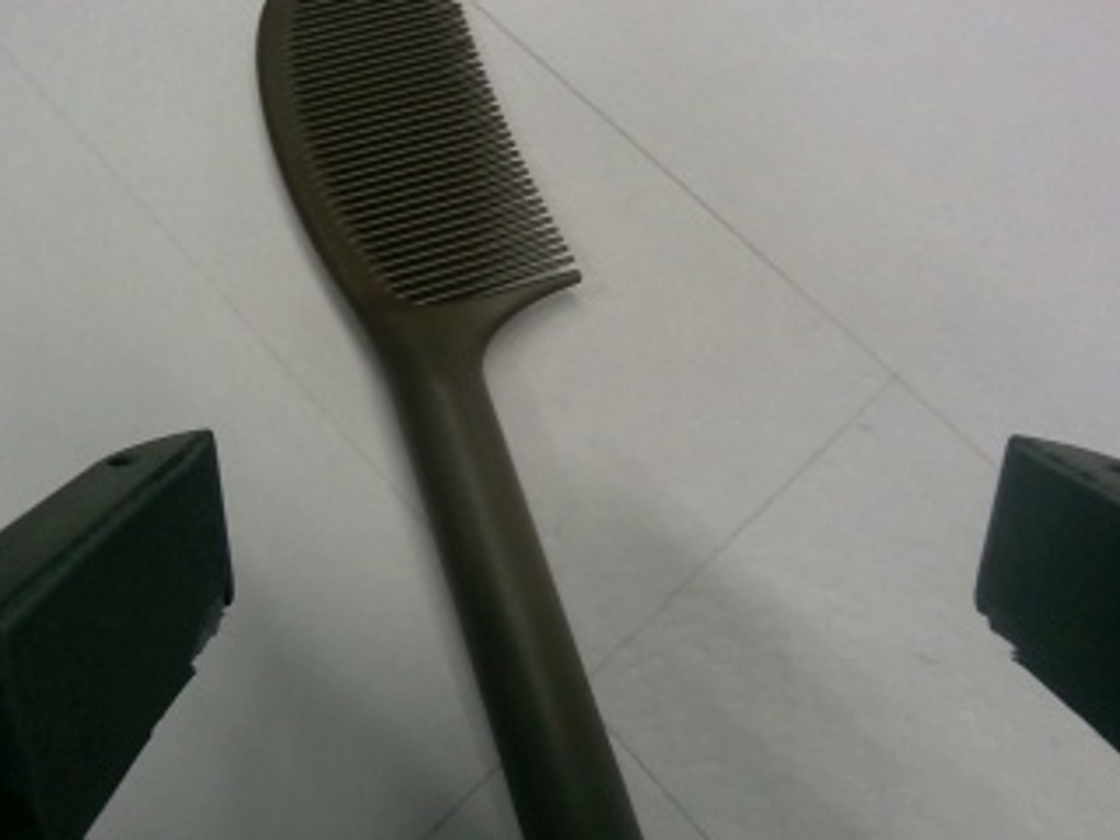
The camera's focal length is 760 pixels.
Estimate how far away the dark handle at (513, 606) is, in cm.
14.6
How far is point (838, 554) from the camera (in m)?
0.151
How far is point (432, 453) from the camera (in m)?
0.153
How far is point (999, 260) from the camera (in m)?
0.165
